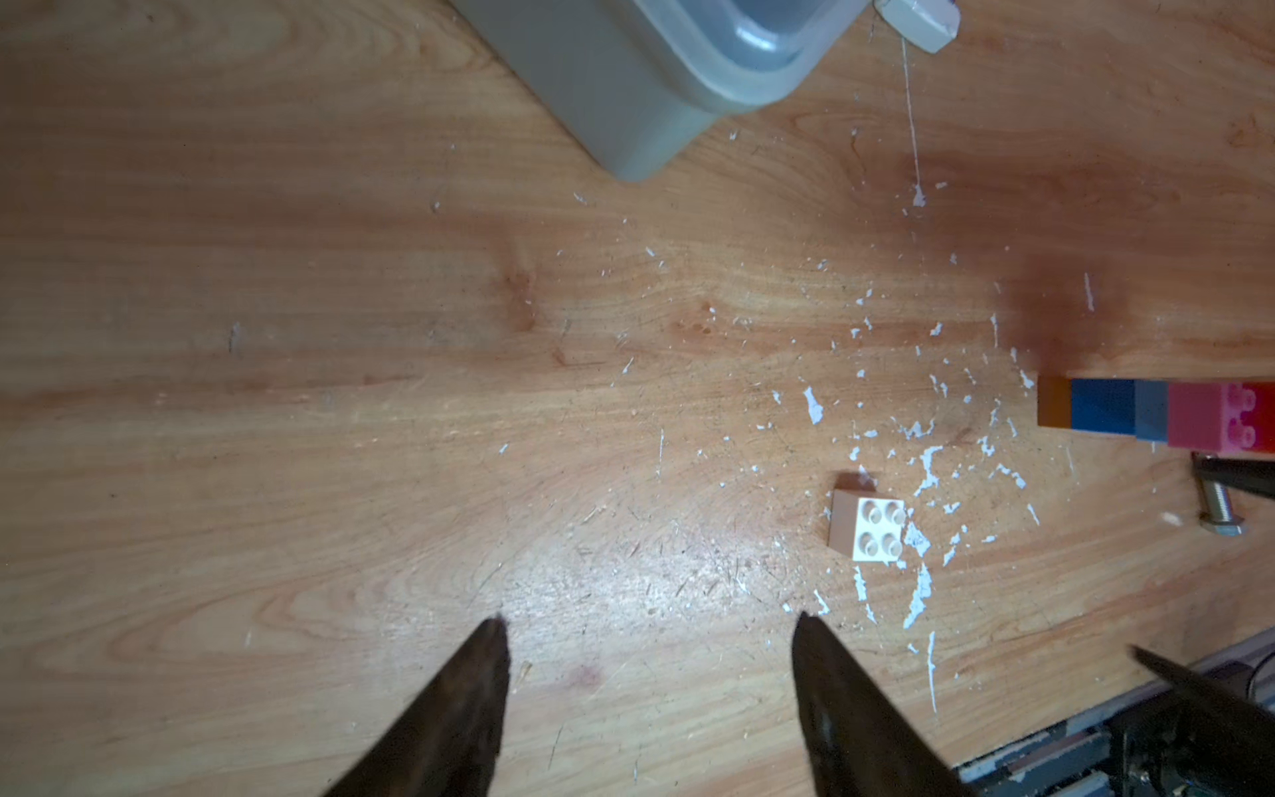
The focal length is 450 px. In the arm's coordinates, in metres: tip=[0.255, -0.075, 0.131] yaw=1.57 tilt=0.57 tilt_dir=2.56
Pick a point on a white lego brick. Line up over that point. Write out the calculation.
White lego brick: at (870, 519)
Where the gripper would land: (559, 503)
Gap right in the image ≈ 0.169 m
Gap up in the image ≈ -0.019 m
Image right, in the arm's axes = (cos(yaw), sin(yaw)) = (cos(1.57), sin(1.57)) = (0.001, 1.000)
Image up, in the arm's axes = (-sin(yaw), cos(yaw)) = (-1.000, 0.001)
Move = gap right · image right + gap up · image up = 0.169 · (0.001, 1.000) + (-0.019) · (-1.000, 0.001) = (0.019, 0.169) m
New position = tip + move = (0.255, -0.075) + (0.019, 0.169) = (0.274, 0.094) m
Distance to move = √(0.019² + 0.169²) = 0.170 m
Lined up already (within 0.02 m)? 0.170 ≥ 0.02, so no
